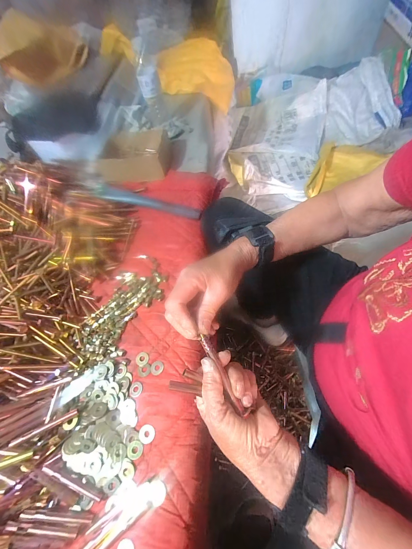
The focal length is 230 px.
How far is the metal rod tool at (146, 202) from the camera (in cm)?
51.6
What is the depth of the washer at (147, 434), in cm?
32.6
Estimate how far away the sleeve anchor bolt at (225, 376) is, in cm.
25.6
